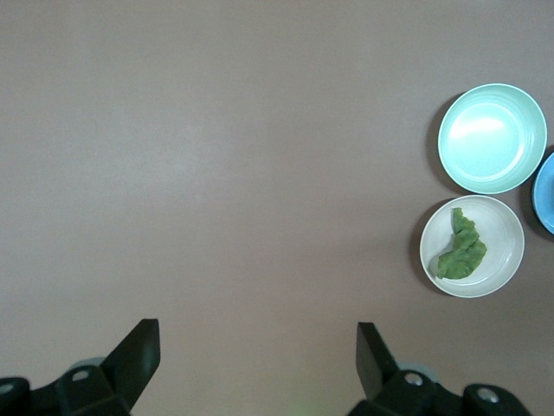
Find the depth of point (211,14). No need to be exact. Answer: 60 cm
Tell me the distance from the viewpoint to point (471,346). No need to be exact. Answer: 68 cm
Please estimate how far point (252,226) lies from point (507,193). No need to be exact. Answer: 50 cm
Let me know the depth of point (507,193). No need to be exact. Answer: 64 cm
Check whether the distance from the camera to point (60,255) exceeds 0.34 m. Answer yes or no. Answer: Yes
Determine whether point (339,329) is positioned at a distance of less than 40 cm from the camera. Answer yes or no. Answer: No
